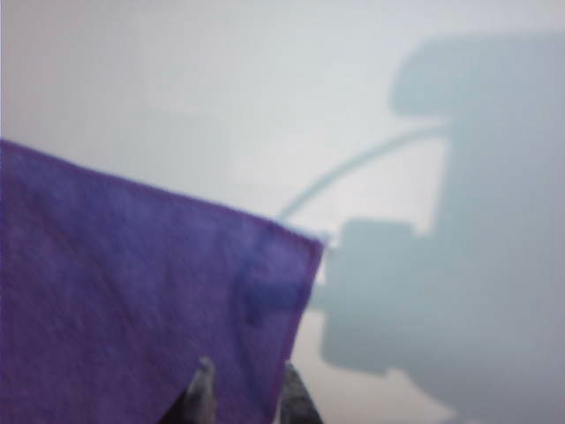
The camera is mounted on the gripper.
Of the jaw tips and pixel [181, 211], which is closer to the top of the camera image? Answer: pixel [181, 211]
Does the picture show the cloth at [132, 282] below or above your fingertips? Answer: above
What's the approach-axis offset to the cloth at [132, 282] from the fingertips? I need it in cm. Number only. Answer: 8.3
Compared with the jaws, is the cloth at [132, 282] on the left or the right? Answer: left
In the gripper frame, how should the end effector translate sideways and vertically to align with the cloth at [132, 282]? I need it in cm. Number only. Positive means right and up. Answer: (-6.7, -4.8)
